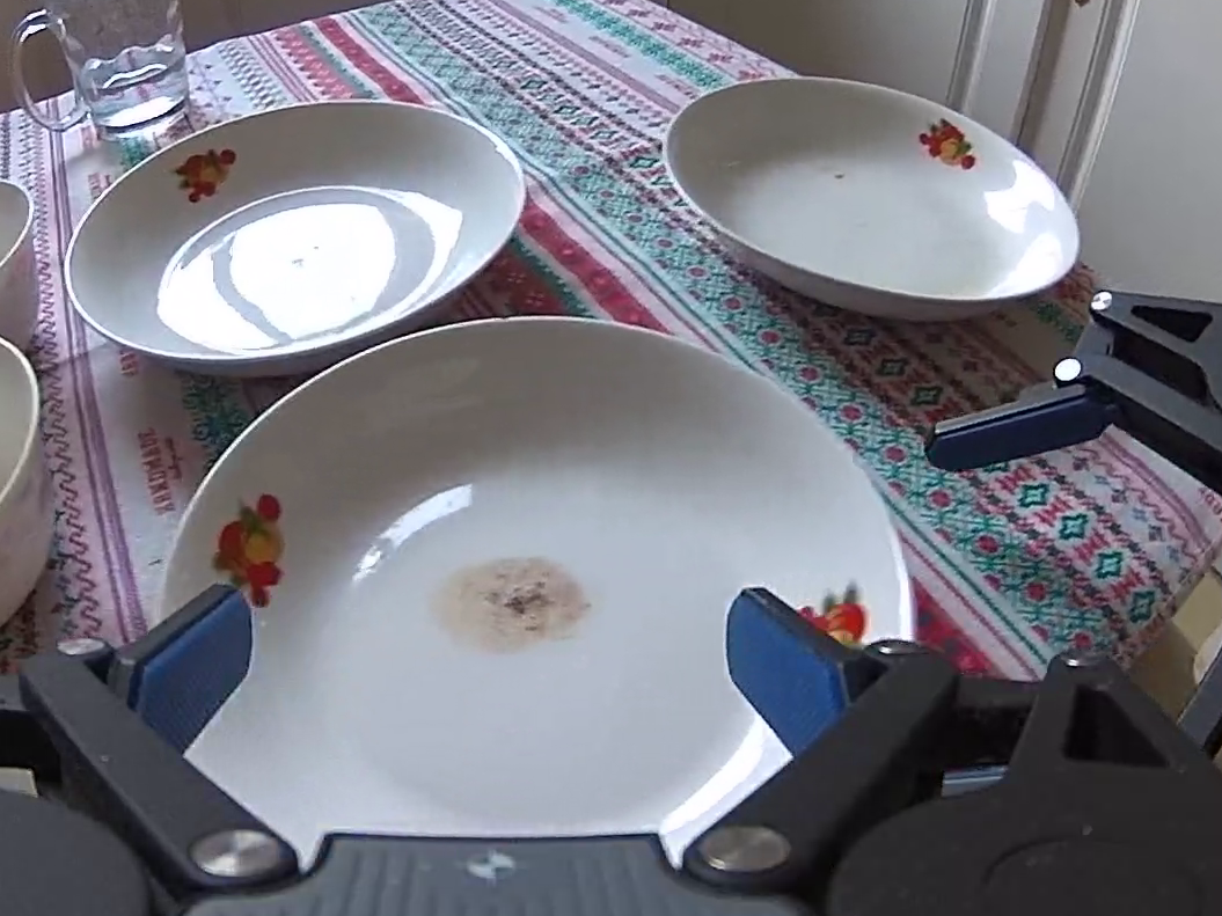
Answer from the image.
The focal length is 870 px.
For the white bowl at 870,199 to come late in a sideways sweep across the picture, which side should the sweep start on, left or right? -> left
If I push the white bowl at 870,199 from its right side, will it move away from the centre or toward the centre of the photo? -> toward the centre
